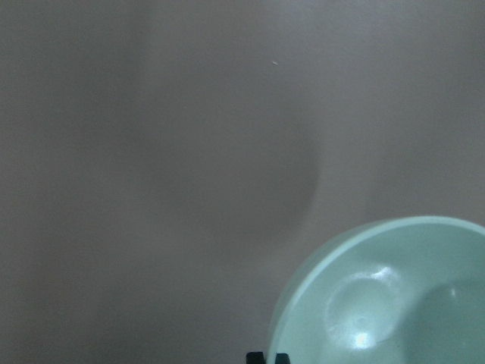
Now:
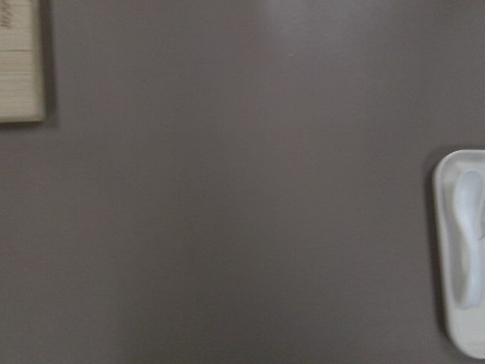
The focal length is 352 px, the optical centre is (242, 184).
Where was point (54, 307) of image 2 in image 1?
out of view
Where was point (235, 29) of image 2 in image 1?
[234, 11]
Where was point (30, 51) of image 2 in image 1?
out of view
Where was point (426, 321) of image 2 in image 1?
out of view
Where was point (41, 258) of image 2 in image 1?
out of view
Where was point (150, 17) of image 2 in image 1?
out of view
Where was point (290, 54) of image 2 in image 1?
[298, 70]
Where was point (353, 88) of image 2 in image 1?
[362, 140]
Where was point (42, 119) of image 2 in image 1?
out of view
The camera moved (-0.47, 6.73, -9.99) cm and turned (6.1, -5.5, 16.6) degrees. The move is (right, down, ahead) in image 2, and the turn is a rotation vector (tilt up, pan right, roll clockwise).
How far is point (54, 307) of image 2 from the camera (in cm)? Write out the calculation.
In image 1: out of view, so can't triangulate
Depth by eye ~ 33.0 cm
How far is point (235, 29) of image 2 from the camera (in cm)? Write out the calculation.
In image 1: (234, 11)
Lens distortion: small
Corrected for the turn = (234, 11) rotated by (-6.1, 5.5, -16.6) degrees = (225, 60)
Parallax in y = 60 - 29 = 31 px
Pixels from centre = 60 - 184 = -124 px
Depth = (focal length * move down - pixels from centre * move ahead) / parallax = (352 * 6.73 - (-124) * (-9.99)) / 31 = (2368.96 - 1238.76) / 31 = 1130.2 / 31 = 36.5 cm
